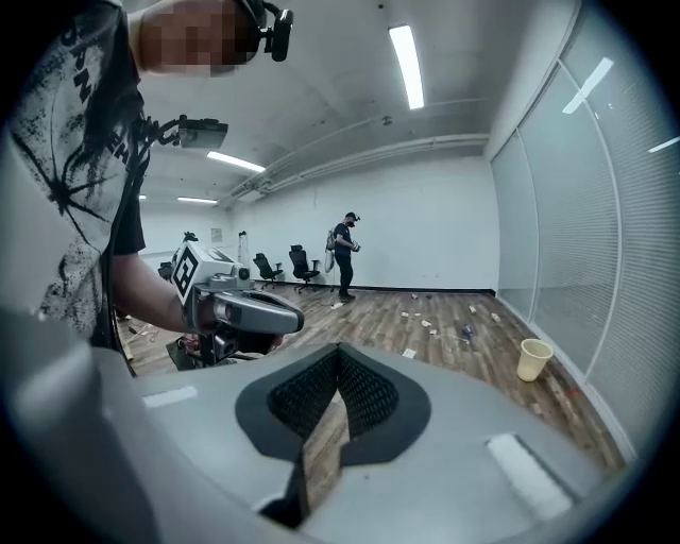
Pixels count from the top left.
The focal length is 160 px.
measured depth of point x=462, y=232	2.36 metres
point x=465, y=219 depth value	2.30 metres
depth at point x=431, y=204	2.55 metres
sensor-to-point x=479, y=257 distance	2.27 metres
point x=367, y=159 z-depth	2.72 metres
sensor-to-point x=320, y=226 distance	3.71 metres
